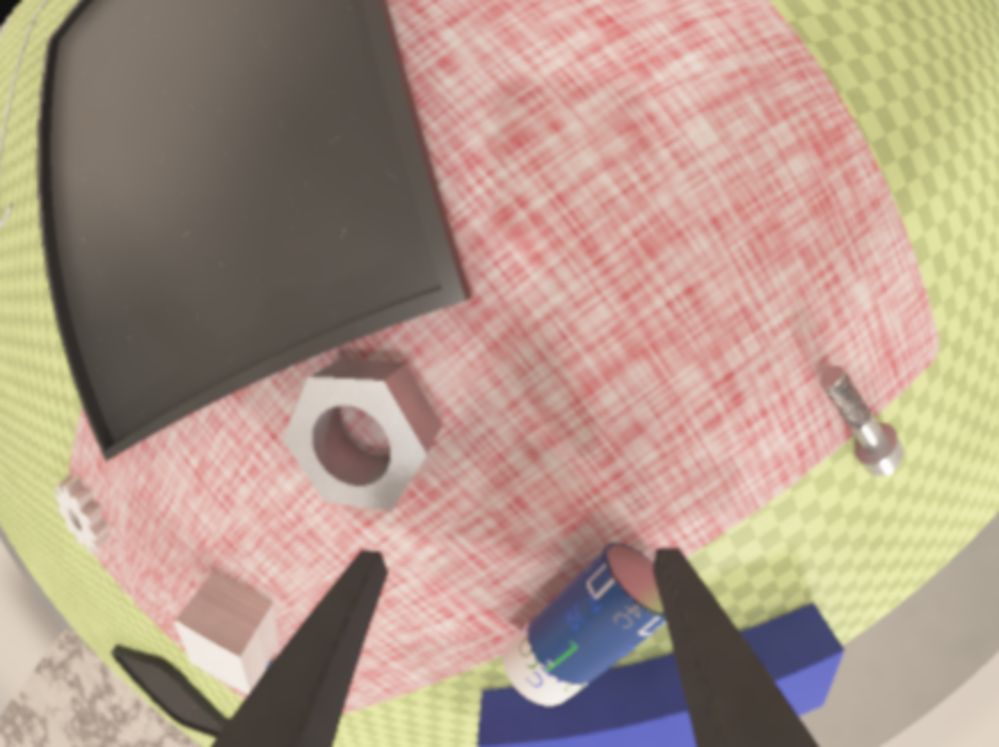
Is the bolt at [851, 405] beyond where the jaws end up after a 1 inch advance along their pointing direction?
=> no
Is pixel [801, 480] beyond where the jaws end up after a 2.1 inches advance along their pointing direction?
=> no
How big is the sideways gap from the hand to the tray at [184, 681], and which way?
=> left: 273 millimetres
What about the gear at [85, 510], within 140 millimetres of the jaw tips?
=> no
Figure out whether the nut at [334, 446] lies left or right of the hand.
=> left
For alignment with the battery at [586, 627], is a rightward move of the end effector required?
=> yes
